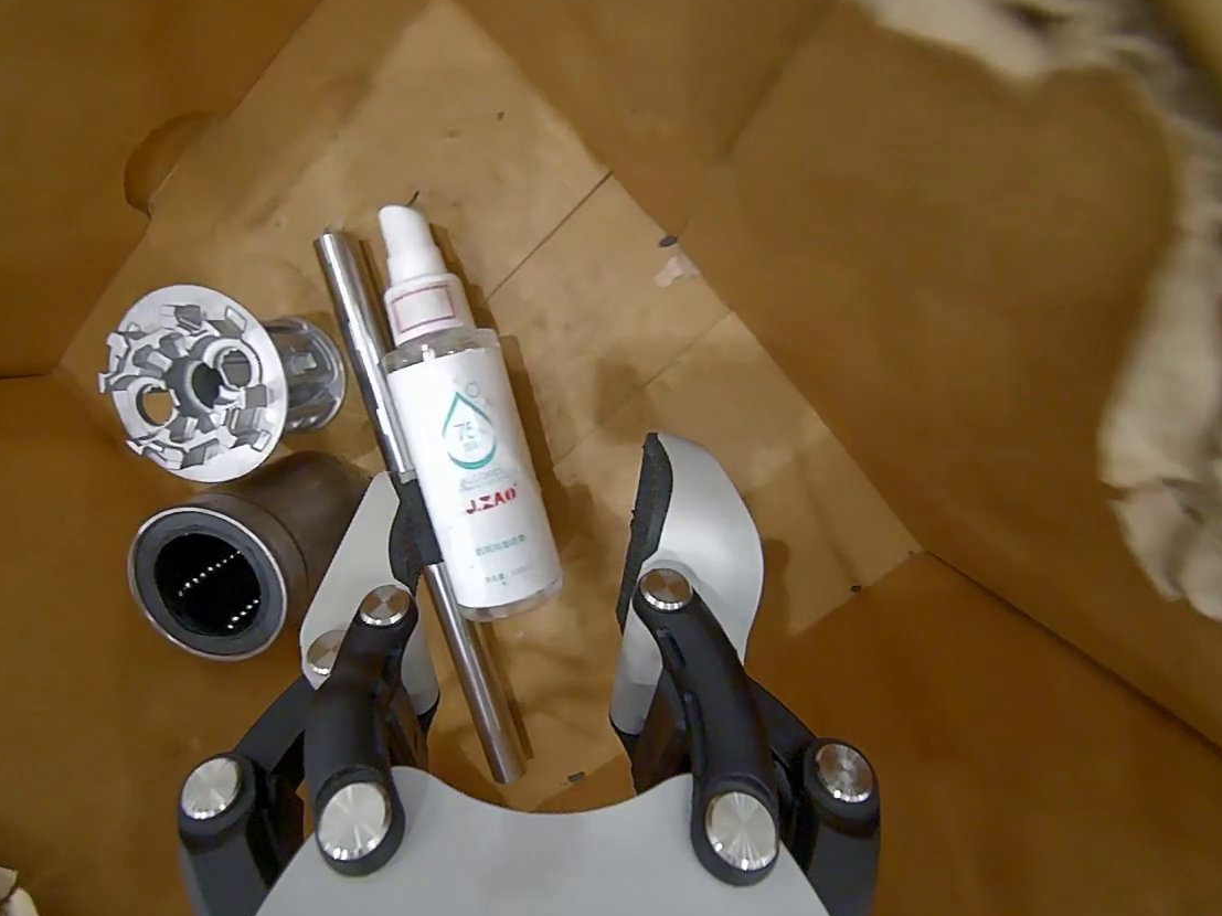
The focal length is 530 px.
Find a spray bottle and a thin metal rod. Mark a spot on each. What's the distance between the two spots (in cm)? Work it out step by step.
Spray bottle: pixel (447, 376), depth ≈ 16.4 cm
Thin metal rod: pixel (344, 263), depth ≈ 18.9 cm
Difference in the image plane ≈ 6.2 cm
Depth difference = 18.9 − 16.4 = 2.5 cm
Straight-line distance = √(difference in the image plane² + depth difference²) = √(6.2² + 2.5²) = 6.7 cm
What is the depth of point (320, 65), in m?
0.181
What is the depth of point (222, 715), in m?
0.185
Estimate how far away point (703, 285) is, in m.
0.185
